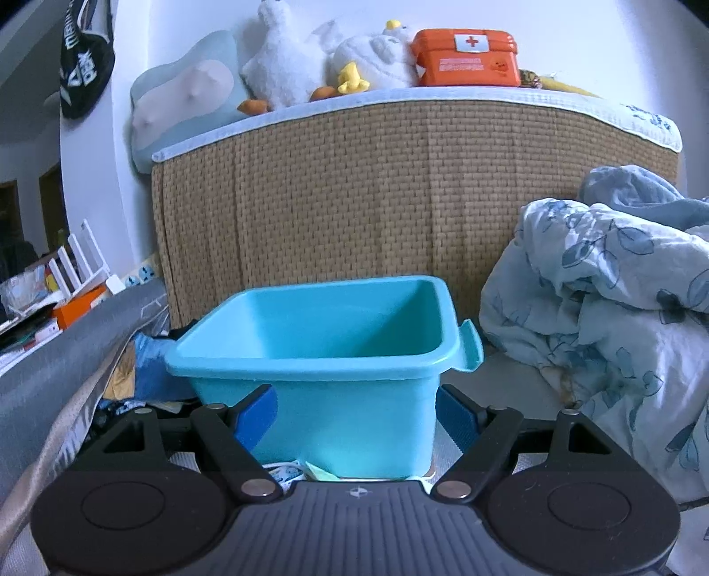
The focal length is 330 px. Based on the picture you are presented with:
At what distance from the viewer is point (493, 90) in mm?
422

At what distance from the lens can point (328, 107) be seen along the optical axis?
46.4 centimetres

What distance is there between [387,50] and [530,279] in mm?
470

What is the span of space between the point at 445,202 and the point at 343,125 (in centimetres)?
20.9

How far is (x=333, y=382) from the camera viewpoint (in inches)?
9.39

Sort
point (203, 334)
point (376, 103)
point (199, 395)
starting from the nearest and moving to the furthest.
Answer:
1. point (199, 395)
2. point (203, 334)
3. point (376, 103)

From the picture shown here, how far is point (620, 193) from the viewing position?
289 mm

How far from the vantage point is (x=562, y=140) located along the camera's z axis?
436mm

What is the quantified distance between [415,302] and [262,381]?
0.195m

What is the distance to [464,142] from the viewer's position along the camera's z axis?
1.521ft

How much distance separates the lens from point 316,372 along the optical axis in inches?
8.81

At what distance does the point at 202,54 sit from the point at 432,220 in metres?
0.625

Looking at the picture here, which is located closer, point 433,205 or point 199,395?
point 199,395

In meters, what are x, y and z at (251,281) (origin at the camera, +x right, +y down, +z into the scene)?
(-0.187, -0.061, 0.572)

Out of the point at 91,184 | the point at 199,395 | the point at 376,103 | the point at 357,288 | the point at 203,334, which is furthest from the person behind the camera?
the point at 91,184

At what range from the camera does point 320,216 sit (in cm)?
52.8

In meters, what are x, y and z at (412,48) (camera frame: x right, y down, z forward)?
(0.106, -0.495, 0.459)

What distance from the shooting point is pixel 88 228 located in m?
0.568

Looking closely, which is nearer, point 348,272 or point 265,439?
point 265,439

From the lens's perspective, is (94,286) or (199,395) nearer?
(199,395)

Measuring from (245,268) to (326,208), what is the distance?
180 mm

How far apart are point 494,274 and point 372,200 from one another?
0.226 metres

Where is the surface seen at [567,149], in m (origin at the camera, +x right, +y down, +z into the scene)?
(0.376, -0.294, 0.441)
